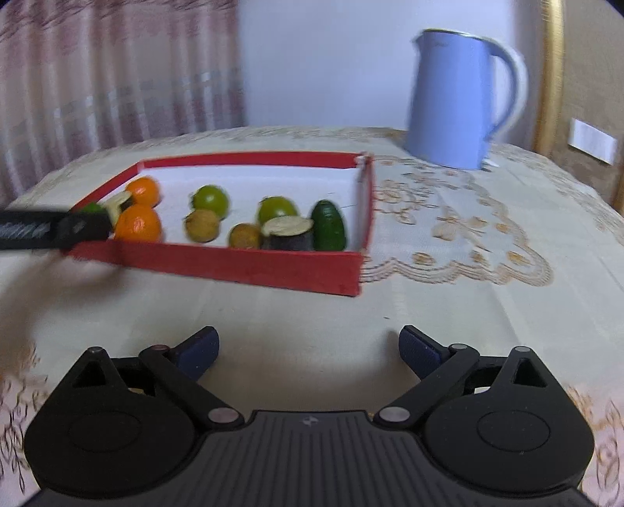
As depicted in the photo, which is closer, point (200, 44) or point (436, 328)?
point (436, 328)

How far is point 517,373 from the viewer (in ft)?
0.235

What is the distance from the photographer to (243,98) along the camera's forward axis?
1227 mm

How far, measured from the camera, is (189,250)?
18.4 centimetres

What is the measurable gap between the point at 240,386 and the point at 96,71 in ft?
3.670

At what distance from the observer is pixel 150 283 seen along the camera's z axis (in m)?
0.201

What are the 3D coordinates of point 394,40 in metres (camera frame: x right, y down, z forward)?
(0.303, -0.785, 0.798)

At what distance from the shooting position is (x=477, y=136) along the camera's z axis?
1.242 feet

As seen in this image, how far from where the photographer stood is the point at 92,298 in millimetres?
184

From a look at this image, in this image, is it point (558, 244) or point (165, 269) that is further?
point (558, 244)

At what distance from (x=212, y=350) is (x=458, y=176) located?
402 mm

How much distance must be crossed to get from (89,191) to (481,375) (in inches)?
21.55

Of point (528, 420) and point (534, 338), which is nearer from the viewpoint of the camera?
point (528, 420)

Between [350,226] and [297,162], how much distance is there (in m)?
0.124

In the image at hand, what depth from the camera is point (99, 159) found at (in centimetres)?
54.8

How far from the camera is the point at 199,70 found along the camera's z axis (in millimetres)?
1016

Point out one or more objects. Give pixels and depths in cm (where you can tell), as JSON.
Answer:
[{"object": "tray", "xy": [250, 265], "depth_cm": 18.4}, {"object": "lace tablecloth", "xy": [468, 281]}]

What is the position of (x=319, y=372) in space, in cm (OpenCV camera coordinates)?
(0.5, 5.9, 14.5)
